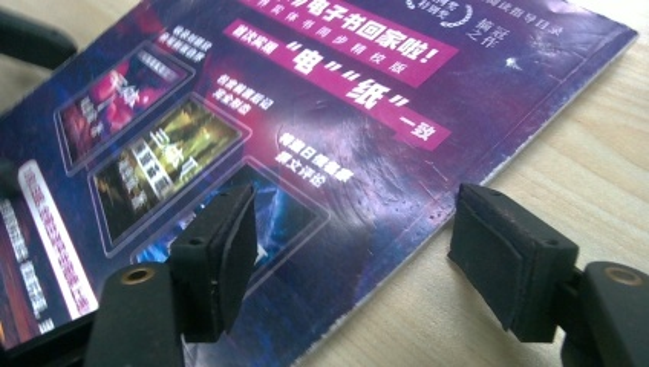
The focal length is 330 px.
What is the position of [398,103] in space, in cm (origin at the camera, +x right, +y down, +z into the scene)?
(2.4, -2.6, 10.9)

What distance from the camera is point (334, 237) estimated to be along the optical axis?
101 millimetres

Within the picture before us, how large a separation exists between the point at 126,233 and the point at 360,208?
8.0cm

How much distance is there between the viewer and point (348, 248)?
10.2cm

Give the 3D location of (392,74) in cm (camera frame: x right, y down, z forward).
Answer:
(2.7, -4.3, 13.0)

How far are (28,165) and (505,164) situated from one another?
20.2cm

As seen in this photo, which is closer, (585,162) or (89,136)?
(585,162)

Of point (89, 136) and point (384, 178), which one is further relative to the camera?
point (89, 136)

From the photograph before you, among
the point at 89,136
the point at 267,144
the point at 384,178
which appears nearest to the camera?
the point at 384,178

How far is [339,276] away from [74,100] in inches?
6.21

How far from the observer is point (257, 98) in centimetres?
13.8

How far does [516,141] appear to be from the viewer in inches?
4.36

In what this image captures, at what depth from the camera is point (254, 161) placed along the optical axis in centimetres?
12.8

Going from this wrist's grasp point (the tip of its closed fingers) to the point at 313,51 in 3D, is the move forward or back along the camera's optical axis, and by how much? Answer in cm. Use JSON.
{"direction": "forward", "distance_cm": 3.0}

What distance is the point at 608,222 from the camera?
99 millimetres

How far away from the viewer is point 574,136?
11.1 centimetres

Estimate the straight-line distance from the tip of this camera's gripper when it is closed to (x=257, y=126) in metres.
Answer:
0.050

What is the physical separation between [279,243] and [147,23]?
0.478ft

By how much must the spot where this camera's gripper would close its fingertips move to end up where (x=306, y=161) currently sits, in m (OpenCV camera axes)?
(-0.015, -0.015, 0.011)

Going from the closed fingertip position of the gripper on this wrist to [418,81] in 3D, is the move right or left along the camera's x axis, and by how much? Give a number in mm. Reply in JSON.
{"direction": "right", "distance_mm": 24}

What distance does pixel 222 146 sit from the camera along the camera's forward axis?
0.134 m

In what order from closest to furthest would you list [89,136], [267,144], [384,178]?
[384,178] → [267,144] → [89,136]

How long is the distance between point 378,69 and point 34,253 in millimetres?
157

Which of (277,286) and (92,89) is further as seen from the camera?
(92,89)

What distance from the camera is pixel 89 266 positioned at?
110 millimetres

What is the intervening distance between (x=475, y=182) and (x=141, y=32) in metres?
0.177

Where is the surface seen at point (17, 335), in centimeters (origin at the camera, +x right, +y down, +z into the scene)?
(-9.7, 4.8, 10.5)
